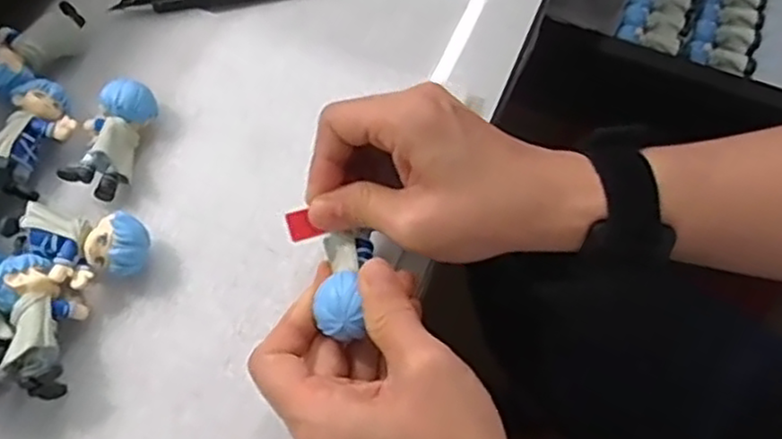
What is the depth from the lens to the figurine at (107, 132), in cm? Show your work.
Edges: (152, 91), (94, 198)
Actual size across the line of sight ≈ 6.2 cm
Size in pixels = √((152 - 94)² + (198 - 91)²) = 122 px
Focal length ≈ 700 px
Distance from the camera = focal length · actual size / size in pixels = 700 · 6.2 / 122 = 35.6 cm
